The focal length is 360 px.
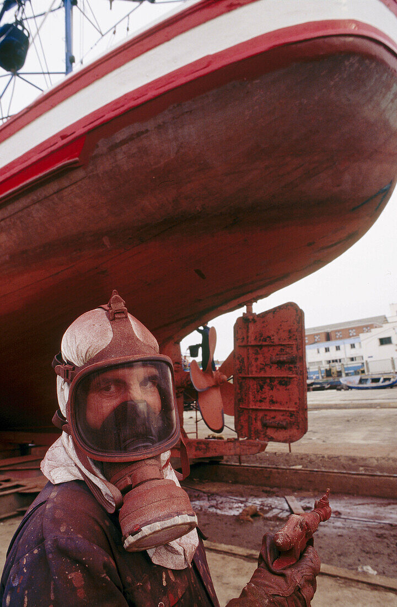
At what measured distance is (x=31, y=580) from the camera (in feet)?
2.84

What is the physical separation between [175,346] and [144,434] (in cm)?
362

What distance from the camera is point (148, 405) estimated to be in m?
1.24

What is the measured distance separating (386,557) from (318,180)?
298 cm

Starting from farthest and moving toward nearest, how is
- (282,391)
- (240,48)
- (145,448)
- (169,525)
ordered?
(282,391) → (240,48) → (145,448) → (169,525)

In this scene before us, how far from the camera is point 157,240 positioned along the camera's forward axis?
3303 mm

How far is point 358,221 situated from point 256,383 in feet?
6.73

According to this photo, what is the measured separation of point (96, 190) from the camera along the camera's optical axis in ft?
9.77

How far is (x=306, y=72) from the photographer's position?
2.44m

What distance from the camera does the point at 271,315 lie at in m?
4.13

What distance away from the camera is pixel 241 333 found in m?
4.26

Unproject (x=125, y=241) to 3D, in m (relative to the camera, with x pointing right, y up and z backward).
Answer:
(-0.67, 0.57, -3.29)

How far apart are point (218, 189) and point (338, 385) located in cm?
2956

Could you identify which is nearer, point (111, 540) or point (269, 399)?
point (111, 540)

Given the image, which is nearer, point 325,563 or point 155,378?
point 155,378

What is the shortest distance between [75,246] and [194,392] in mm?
2672

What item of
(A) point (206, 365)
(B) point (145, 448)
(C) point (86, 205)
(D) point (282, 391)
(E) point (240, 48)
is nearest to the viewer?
(B) point (145, 448)

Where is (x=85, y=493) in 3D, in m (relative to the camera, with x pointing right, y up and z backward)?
(-0.34, -0.58, -1.09)

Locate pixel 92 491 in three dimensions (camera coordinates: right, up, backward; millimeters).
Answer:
(-315, -560, -1063)

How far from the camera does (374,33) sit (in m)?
2.46

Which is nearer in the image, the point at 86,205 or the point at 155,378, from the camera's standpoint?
the point at 155,378

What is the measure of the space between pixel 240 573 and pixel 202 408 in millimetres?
2387

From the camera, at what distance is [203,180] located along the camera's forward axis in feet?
9.56
